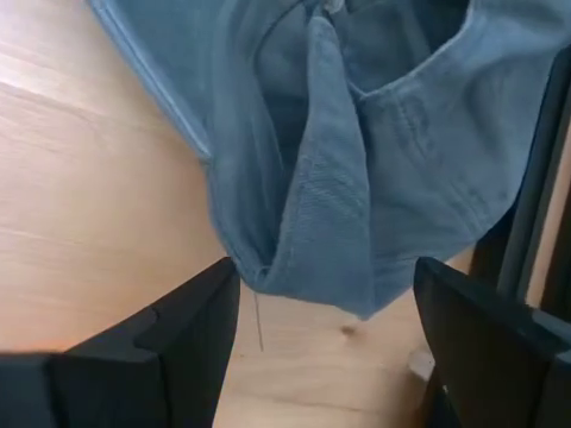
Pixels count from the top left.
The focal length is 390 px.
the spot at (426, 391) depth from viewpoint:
199 millimeters
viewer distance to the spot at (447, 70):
129 millimeters
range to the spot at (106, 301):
157 millimeters
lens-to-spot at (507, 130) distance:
156 millimeters
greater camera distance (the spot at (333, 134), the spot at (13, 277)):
the spot at (13, 277)
